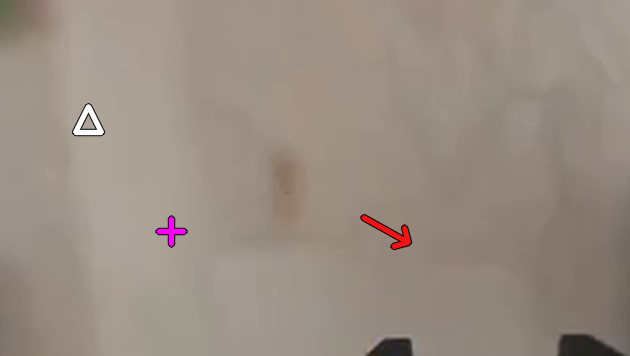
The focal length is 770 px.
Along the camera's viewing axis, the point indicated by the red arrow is 21.3cm out.
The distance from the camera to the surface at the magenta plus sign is 23.9cm.
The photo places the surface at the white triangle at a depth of 25.0cm.
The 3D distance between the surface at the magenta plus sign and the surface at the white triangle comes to 4.4cm.
